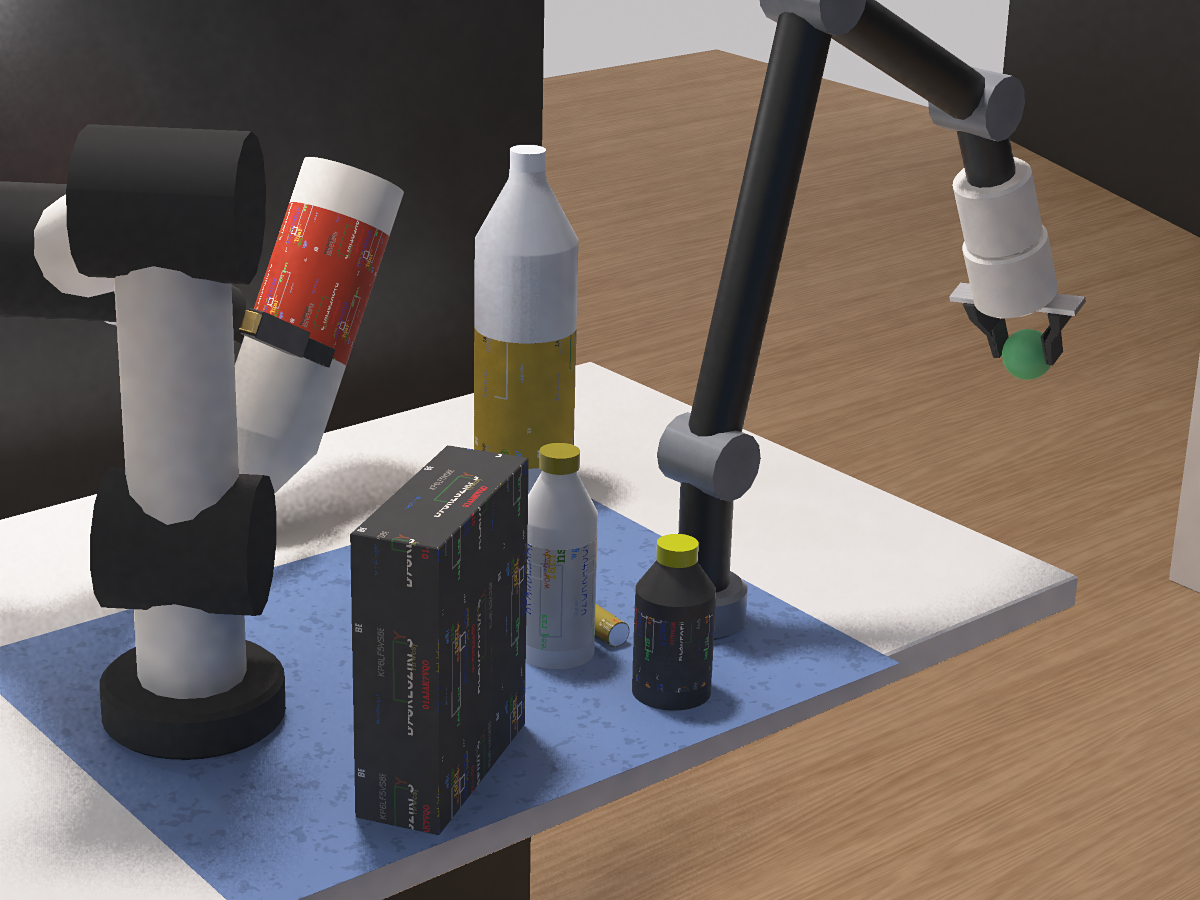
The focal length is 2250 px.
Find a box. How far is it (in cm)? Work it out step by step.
Position in the image: (438, 636)
Edge pixels: (434, 833), (440, 451)
Apparent span = √((440 - 434)² + (833 - 451)²) = 382 px
True span ≈ 25.5 cm
Distance = focal length · true span / apparent span = 2250 · 25.5 / 382 = 150.2 cm
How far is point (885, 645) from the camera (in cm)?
174.3
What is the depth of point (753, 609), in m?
1.794
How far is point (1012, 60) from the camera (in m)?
6.820
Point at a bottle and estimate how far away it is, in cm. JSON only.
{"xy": [315, 301], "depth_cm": 185.1}
